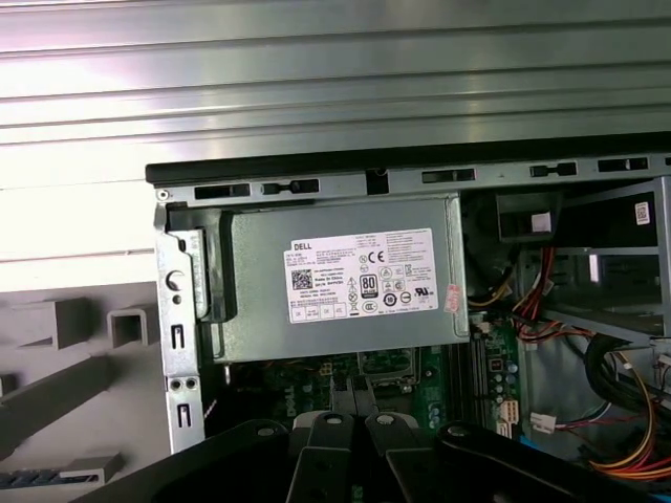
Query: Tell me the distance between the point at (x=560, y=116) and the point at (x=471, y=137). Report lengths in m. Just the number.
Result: 0.087
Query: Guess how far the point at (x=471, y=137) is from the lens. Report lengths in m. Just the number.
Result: 0.376
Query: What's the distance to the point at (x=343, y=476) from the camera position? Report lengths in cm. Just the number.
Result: 8.5
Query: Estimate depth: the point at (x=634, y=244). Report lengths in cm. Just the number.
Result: 24.4
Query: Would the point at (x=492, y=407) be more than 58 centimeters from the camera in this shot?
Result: No
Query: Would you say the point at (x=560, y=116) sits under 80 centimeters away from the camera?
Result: Yes
